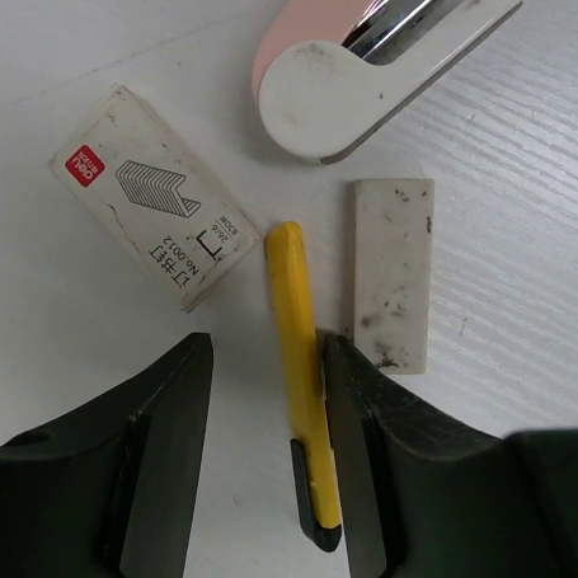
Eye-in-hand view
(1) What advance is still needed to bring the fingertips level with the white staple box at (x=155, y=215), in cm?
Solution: approximately 1.8 centimetres
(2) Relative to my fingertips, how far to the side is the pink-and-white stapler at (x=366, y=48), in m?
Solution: 0.025 metres right
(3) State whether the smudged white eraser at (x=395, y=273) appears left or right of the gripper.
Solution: right
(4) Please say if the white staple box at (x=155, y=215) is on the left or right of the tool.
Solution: left
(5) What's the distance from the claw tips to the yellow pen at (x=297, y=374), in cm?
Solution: approximately 1.3 centimetres
